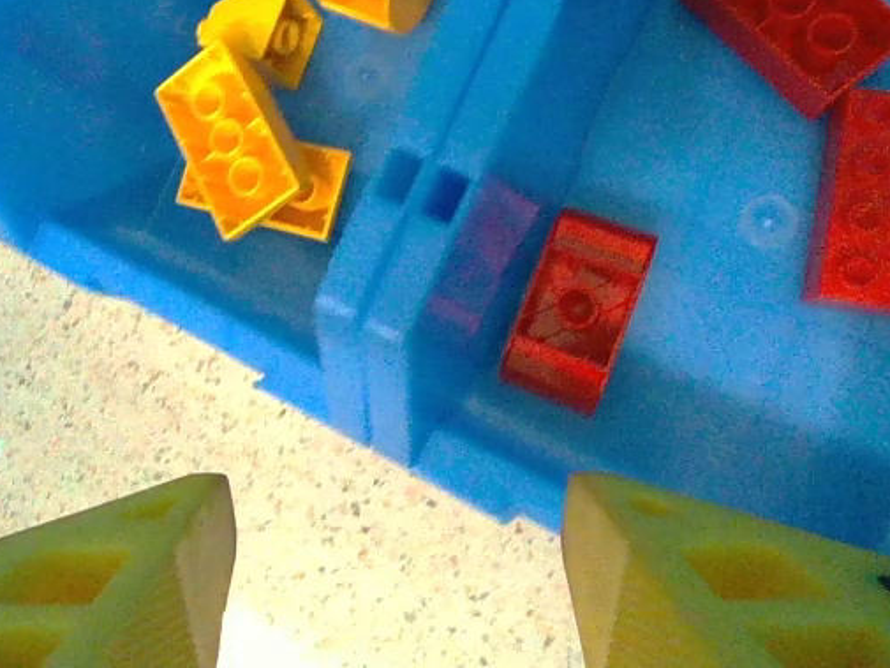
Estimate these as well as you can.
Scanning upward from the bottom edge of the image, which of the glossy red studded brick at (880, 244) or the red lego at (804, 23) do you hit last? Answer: the red lego
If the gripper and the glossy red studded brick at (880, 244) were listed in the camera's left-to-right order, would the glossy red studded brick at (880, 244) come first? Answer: no
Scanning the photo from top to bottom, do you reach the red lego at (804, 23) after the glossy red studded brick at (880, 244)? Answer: no
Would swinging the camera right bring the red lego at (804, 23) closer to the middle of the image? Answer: yes
